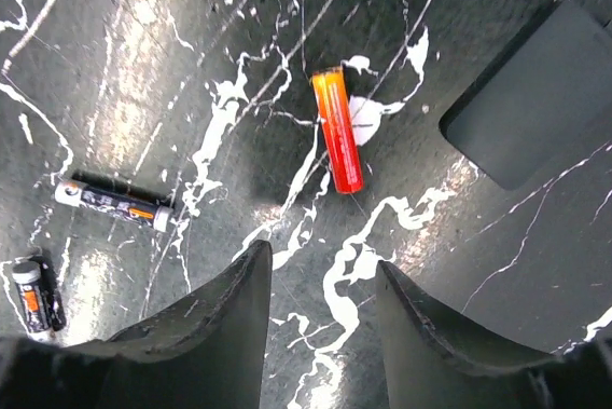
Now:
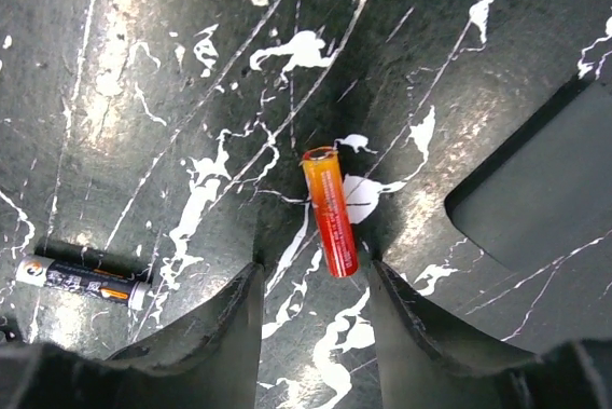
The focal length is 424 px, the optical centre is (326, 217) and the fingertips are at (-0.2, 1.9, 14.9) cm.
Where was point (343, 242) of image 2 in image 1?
[349, 157]
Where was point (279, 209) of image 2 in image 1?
[291, 131]
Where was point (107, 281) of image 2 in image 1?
[135, 202]
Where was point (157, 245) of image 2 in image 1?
[181, 169]
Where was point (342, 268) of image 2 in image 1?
[348, 182]
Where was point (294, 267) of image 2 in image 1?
[305, 191]
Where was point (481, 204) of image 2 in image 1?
[472, 120]
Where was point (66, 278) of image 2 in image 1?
[98, 199]
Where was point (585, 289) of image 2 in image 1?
[576, 214]
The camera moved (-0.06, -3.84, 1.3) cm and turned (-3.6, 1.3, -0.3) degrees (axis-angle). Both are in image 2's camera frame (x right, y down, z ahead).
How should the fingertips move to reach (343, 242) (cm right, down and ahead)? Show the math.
Match in image 1: (349, 157)
Lens distortion: small
With the camera's turn undone = (349, 157) rotated by (3.6, -1.3, 0.3) degrees = (340, 130)
Shift in y = 130 − 242 = -112 px
Pixels from centre = 130 − 217 = -87 px
Depth = (focal length × move down − pixels from centre × move ahead) / shift = (424 × (-3.84) − (-87) × 1.3) / (-112) = (-1628.16 − (-113.1)) / (-112) = -1515.06 / (-112) = 13.5 cm
Right of the camera = (x − centre x) × depth / focal length = (343 − 326) × 13.5 / 424 = 0.5 cm
Down from the camera = (y − centre y) × depth / focal length = (242 − 217) × 13.5 / 424 = 0.8 cm
From the fingertips = (right, down, depth) − fingertips = (0.5, 0.8, 13.5) − (-0.2, 1.9, 14.9) = (0.7, -1.1, -1.4) cm
Between the fingers? maybe
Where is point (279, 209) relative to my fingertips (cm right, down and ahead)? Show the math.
Match in image 1: (291, 131)
Lens distortion: small
With the camera's turn undone = (291, 131) rotated by (3.6, -1.3, 0.3) degrees = (281, 102)
Shift in y = 102 − 209 = -107 px
Pixels from centre = 102 − 217 = -115 px
Depth = (focal length × move down − pixels from centre × move ahead) / shift = (424 × (-3.84) − (-115) × 1.3) / (-107) = (-1628.16 − (-149.5)) / (-107) = -1478.66 / (-107) = 13.8 cm
Right of the camera = (x − centre x) × depth / focal length = (279 − 326) × 13.8 / 424 = -1.5 cm
Down from the camera = (y − centre y) × depth / focal length = (209 − 217) × 13.8 / 424 = -0.3 cm
From the fingertips = (right, down, depth) − fingertips = (-1.5, -0.3, 13.8) − (-0.2, 1.9, 14.9) = (-1.3, -2.2, -1.1) cm
Between the fingers? no
